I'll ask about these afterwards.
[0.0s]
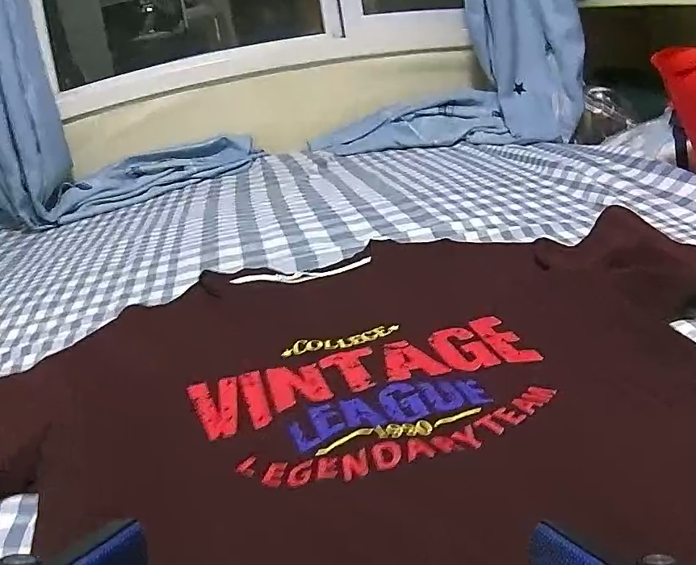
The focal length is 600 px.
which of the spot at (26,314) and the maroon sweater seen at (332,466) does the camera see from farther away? The spot at (26,314).
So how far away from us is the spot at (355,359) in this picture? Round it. 50 cm.
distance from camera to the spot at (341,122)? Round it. 160 cm.
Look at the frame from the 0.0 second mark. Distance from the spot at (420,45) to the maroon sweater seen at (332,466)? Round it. 145 cm.
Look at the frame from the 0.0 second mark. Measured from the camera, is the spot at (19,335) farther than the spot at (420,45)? No.
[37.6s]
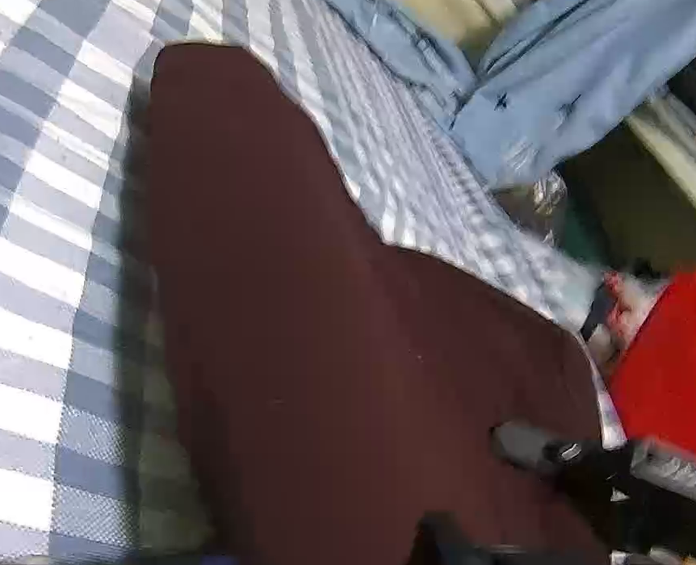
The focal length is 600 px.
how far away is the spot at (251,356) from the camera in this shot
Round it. 16 cm.
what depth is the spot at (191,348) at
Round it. 15 cm.
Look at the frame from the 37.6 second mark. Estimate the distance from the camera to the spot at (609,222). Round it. 131 cm.
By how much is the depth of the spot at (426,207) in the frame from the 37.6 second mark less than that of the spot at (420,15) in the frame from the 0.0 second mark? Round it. 97 cm.
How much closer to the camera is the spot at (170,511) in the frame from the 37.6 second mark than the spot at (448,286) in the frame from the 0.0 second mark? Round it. 48 cm.
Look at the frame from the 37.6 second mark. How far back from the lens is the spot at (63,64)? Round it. 23 cm.
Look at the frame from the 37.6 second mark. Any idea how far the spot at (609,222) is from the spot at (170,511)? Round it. 135 cm.
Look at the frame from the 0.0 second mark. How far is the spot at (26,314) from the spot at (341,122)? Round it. 105 cm.
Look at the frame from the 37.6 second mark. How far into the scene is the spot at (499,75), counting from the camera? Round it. 109 cm.
